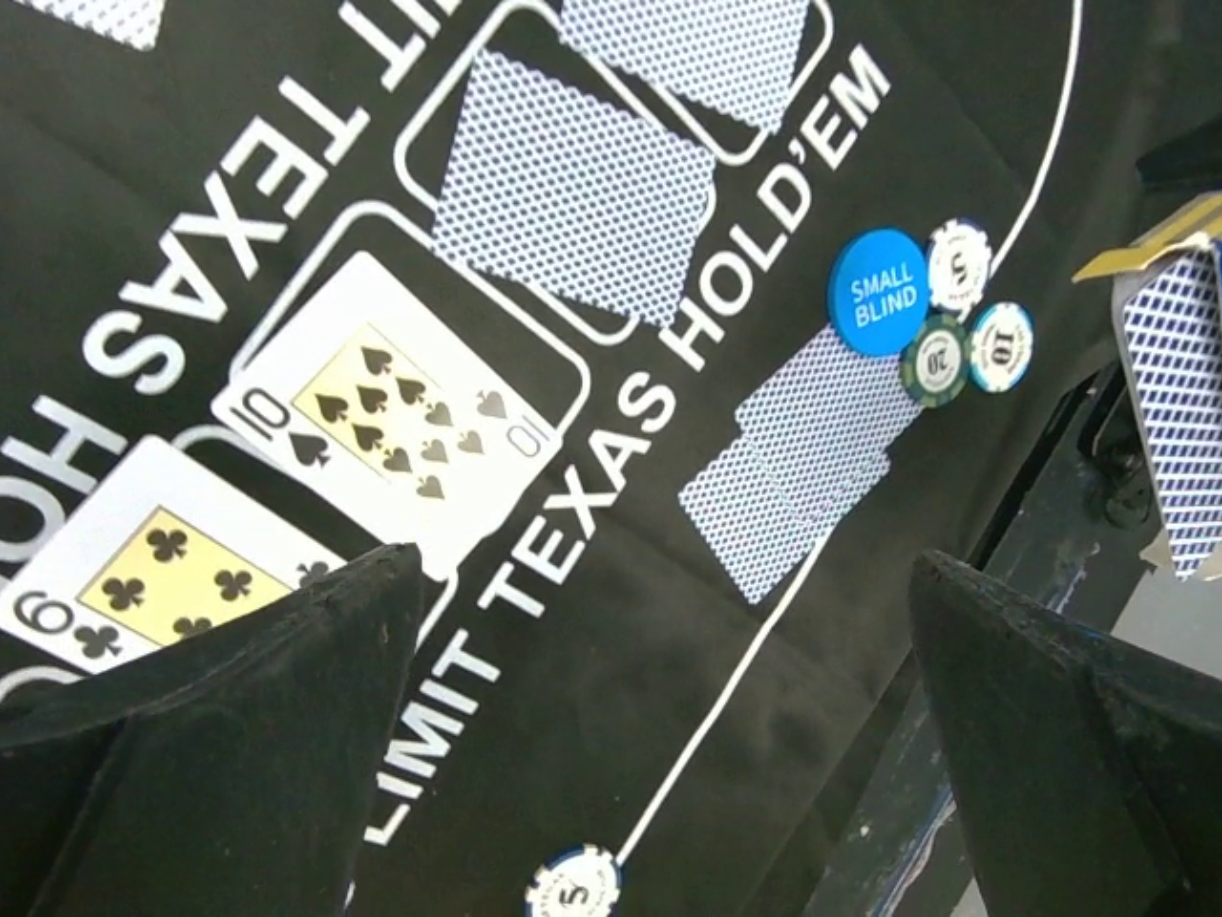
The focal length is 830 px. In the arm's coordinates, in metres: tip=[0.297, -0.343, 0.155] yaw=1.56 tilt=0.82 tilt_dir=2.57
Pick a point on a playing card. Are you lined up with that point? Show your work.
Playing card: pixel (365, 400)
Going straight down, the gripper lands at: (459, 444)
Offset right in the picture ~ -0.027 m
Offset up in the picture ~ 0.016 m
Picture right, in the arm's axes = (cos(yaw), sin(yaw)) = (cos(1.56), sin(1.56)) = (0.011, 1.000)
Picture up, in the arm's axes = (-sin(yaw), cos(yaw)) = (-1.000, 0.011)
Move = offset right * picture right + offset up * picture up = -0.027 * (0.011, 1.000) + 0.016 * (-1.000, 0.011) = (-0.016, -0.027) m
Goal = tip + move = (0.297, -0.343) + (-0.016, -0.027) = (0.281, -0.370) m
Distance to move = sqrt((-0.016)**2 + (-0.027)**2) = 0.031 m
Lined up (within 0.02 m)? 0.031 >= 0.02, so no
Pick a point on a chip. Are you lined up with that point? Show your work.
Chip: pixel (934, 358)
Going straight down, the gripper lands at: (459, 444)
Offset right in the picture ~ 0.204 m
Offset up in the picture ~ 0.020 m
Picture right, in the arm's axes = (cos(yaw), sin(yaw)) = (cos(1.56), sin(1.56)) = (0.011, 1.000)
Picture up, in the arm's axes = (-sin(yaw), cos(yaw)) = (-1.000, 0.011)
Move = offset right * picture right + offset up * picture up = 0.204 * (0.011, 1.000) + 0.020 * (-1.000, 0.011) = (-0.018, 0.204) m
Goal = tip + move = (0.297, -0.343) + (-0.018, 0.204) = (0.279, -0.139) m
Distance to move = sqrt((-0.018)**2 + 0.204**2) = 0.205 m
Lined up (within 0.02 m)? 0.205 >= 0.02, so no
